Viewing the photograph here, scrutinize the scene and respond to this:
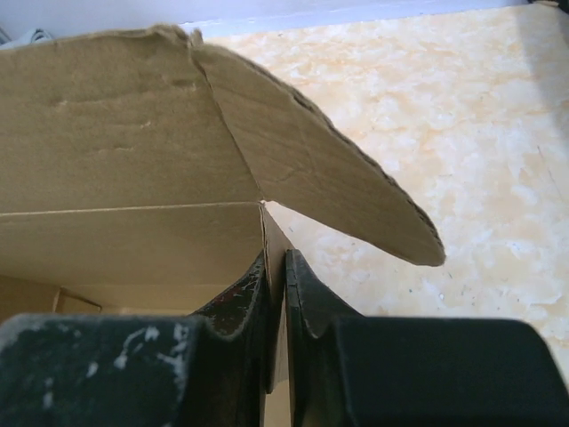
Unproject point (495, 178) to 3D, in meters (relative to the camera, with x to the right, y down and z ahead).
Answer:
(0.212, -0.038, 0.347)

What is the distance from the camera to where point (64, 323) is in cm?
3.4

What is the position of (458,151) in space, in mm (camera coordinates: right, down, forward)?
(186, -69, 370)

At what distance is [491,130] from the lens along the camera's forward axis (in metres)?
0.373

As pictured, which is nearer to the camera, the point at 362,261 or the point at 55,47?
the point at 55,47

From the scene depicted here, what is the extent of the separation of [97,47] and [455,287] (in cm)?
31.6

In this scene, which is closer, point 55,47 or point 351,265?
point 55,47

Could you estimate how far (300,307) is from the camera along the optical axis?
0.087 meters

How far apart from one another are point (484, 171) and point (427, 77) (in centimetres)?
14.8

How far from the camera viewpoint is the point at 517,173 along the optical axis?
0.344m

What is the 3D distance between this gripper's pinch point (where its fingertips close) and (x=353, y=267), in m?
0.201

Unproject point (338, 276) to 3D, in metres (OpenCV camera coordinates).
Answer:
(0.052, 0.057, 0.334)

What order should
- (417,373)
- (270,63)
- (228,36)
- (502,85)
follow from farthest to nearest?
(228,36)
(270,63)
(502,85)
(417,373)

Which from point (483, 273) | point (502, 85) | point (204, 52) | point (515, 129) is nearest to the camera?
point (204, 52)

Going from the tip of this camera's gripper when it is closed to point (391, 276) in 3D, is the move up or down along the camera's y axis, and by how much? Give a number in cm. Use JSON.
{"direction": "down", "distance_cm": 3.6}

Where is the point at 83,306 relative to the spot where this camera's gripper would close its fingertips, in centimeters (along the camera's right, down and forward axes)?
(-19.4, 6.9, 19.0)

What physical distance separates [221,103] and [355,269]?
0.271 metres

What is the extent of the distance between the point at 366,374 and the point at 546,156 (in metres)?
0.412

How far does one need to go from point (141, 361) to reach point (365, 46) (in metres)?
0.525

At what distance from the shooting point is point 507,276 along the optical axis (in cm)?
30.2

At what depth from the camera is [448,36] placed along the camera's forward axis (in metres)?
0.452

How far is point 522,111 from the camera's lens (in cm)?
37.6

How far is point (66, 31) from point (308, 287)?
0.768 meters

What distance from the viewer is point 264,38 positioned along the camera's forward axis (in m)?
0.533

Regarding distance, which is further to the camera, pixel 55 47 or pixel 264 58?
pixel 264 58

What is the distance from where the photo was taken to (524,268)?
0.302 metres

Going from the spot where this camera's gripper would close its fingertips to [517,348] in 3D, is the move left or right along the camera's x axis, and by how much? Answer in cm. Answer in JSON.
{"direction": "right", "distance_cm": 2.6}
